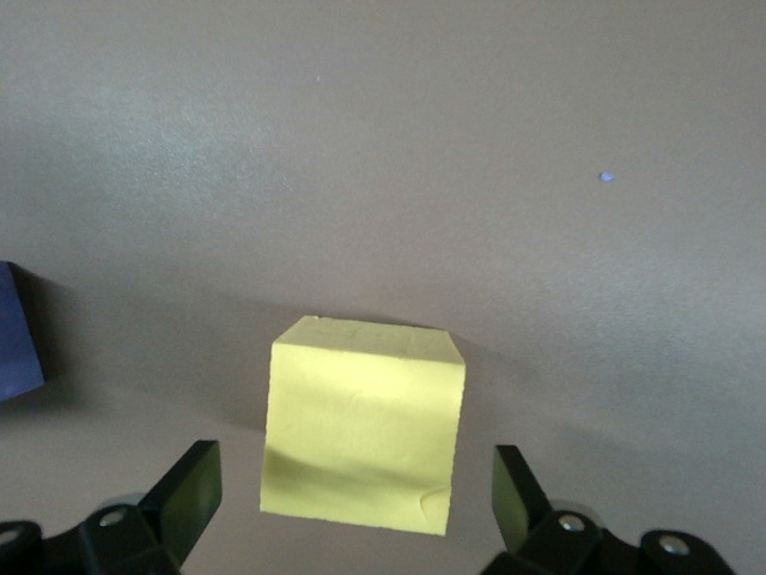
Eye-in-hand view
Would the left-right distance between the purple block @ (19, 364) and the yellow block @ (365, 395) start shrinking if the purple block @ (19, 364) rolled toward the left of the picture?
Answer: no
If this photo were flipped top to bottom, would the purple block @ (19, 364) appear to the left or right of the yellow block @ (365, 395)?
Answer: left
